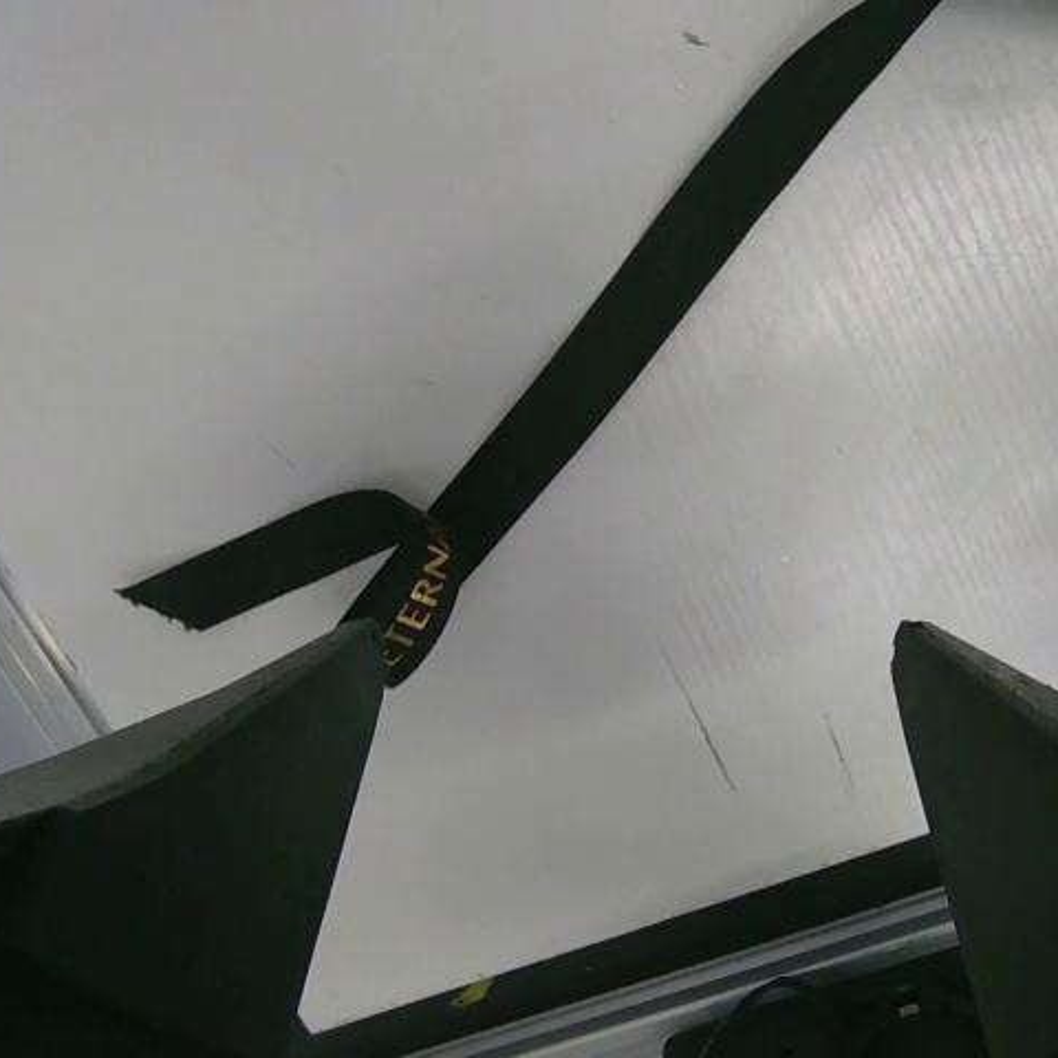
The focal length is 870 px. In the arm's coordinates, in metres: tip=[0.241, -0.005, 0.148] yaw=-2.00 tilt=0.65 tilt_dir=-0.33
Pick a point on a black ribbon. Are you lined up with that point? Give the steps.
Black ribbon: pixel (783, 122)
Spot straight below the gripper: (669, 496)
Error right in the picture ≈ 0.032 m
Error up in the picture ≈ 0.111 m
Picture right, in the arm's axes = (cos(yaw), sin(yaw)) = (cos(-2.00), sin(-2.00)) = (-0.416, -0.909)
Picture up, in the arm's axes = (-sin(yaw), cos(yaw)) = (0.909, -0.416)
Move = error right · picture right + error up · picture up = 0.032 · (-0.416, -0.909) + 0.111 · (0.909, -0.416) = (0.088, -0.075) m
Goal = tip + move = (0.241, -0.005) + (0.088, -0.075) = (0.329, -0.080) m
Distance to move = √(0.088² + (-0.075)²) = 0.116 m
Lined up (within 0.02 m)? 0.116 ≥ 0.02, so no
